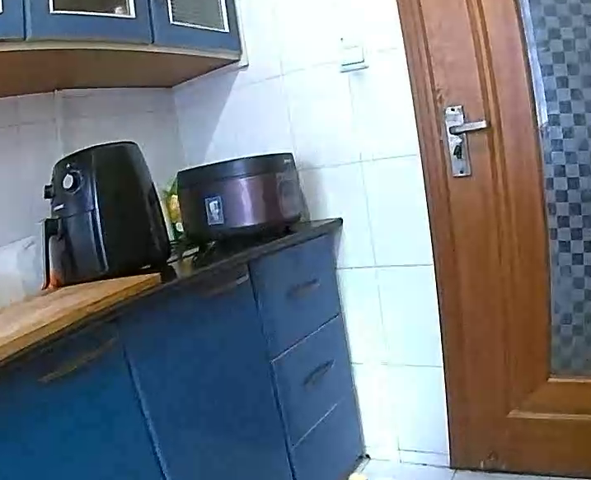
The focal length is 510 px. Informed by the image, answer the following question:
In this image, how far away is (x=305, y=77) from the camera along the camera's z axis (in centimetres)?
141.3

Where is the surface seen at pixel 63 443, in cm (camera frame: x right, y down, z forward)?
(-36.1, 28.3, 66.3)

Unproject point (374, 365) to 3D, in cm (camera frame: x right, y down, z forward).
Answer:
(23.7, 37.4, 147.1)

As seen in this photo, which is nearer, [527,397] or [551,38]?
[551,38]

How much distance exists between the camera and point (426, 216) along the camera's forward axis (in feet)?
4.310

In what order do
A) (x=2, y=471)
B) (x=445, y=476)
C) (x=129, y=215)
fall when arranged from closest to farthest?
(x=2, y=471) → (x=129, y=215) → (x=445, y=476)

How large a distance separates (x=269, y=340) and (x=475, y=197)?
0.615 metres

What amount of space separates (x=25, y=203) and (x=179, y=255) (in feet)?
1.449

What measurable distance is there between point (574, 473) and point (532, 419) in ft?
0.731

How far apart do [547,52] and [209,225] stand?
3.045 ft

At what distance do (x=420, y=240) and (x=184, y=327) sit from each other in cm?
69.8

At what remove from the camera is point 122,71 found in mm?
1287

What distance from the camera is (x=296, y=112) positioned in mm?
1448

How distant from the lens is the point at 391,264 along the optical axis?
1.388m

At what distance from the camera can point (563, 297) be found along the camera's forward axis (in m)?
1.145

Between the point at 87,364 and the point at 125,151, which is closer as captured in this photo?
the point at 87,364

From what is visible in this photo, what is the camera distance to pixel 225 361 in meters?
1.013

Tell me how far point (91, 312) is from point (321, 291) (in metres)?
0.752

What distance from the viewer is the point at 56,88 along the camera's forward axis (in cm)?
123.7

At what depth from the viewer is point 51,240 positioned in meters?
0.989

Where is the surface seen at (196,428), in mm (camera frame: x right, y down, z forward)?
(-197, 355, 915)

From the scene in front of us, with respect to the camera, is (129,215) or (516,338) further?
(516,338)

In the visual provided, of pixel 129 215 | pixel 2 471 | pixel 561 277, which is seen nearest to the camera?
pixel 2 471
